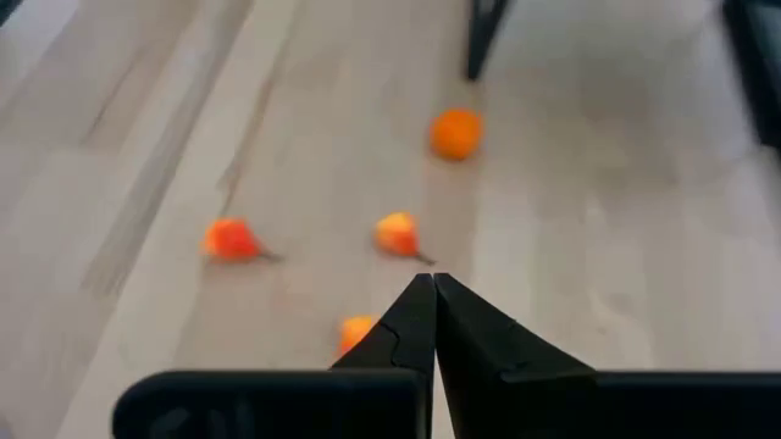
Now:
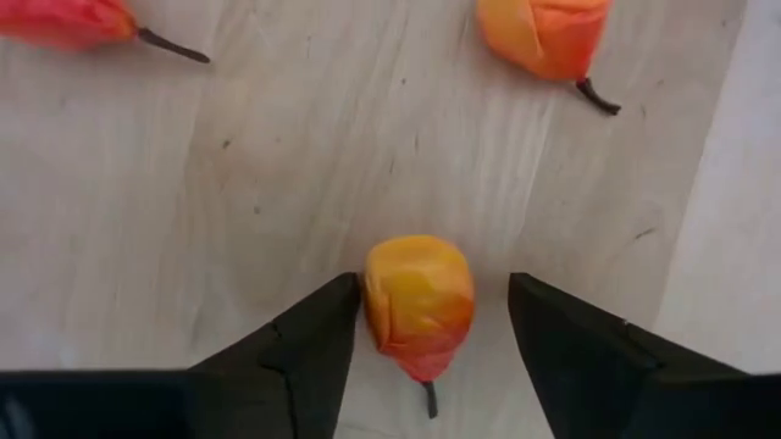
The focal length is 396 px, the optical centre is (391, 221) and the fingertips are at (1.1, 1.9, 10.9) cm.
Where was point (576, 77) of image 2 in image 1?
[414, 253]
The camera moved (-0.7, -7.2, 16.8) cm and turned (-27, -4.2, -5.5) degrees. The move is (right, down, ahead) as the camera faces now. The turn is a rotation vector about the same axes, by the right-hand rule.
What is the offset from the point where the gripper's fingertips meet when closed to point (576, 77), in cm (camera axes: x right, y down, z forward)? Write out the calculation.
In image 1: (414, 253)
Lens distortion: small
With the camera's turn undone = (414, 253) rotated by (27, 4.2, 5.5) degrees = (453, 62)
Parallax in x = 453 - 576 = -123 px
Pixels from centre = 453 - 391 = 62 px
Depth = (focal length × move right - pixels from centre × move ahead) / parallax = (396 × (-0.7) - 62 × 16.8) / (-123) = (-277.2 - 1041.6) / (-123) = -1318.8 / (-123) = 10.7 cm
Right of the camera = (x - centre x) × depth / focal length = (576 - 391) × 10.7 / 396 = 5.0 cm
Down from the camera = (y - centre y) × depth / focal length = (77 - 221) × 10.7 / 396 = -3.9 cm
Offset = (right, down, depth) - fingertips = (5.0, -3.9, 10.7) - (1.1, 1.9, 10.9) = (3.9, -5.8, -0.2) cm
Would closing now pinch that exact spot? no
